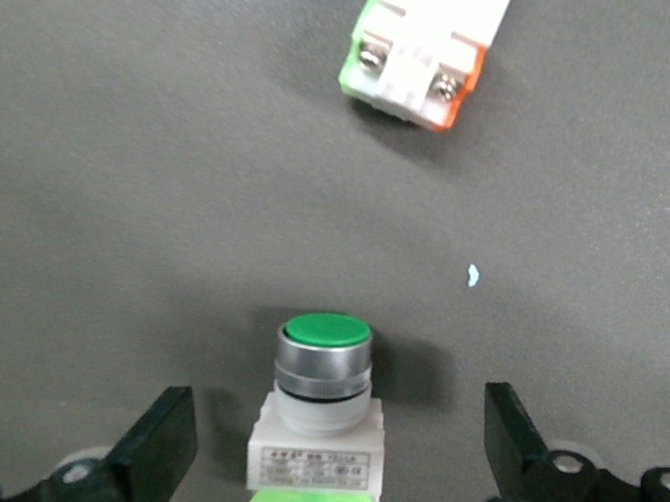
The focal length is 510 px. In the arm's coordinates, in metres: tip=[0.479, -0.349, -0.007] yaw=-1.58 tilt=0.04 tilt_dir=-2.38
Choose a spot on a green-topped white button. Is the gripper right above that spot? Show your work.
Green-topped white button: at (324, 416)
Where the gripper would land: (341, 419)
Gap right in the image ≈ -0.003 m
Gap up in the image ≈ 0.014 m
Image right, in the arm's axes = (cos(yaw), sin(yaw)) = (cos(-1.58), sin(-1.58)) = (-0.009, -1.000)
Image up, in the arm's axes = (-sin(yaw), cos(yaw)) = (1.000, -0.009)
Move = gap right × image right + gap up × image up = -0.003 × (-0.009, -1.000) + 0.014 × (1.000, -0.009) = (0.014, 0.003) m
New position = tip + move = (0.479, -0.349) + (0.014, 0.003) = (0.493, -0.346) m
Length of the move = √(0.014² + 0.003²) = 0.014 m
Lined up (within 0.02 m)? 0.014 < 0.02, so yes
